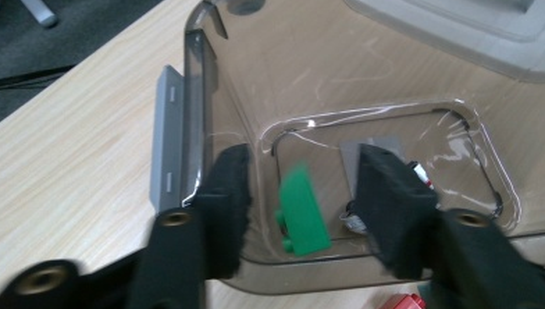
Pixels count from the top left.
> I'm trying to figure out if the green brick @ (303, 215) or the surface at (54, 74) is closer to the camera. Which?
The green brick @ (303, 215).
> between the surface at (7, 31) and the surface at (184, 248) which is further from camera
The surface at (7, 31).
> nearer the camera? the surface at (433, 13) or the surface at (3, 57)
The surface at (433, 13).
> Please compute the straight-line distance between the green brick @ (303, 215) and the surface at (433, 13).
25.6 centimetres.
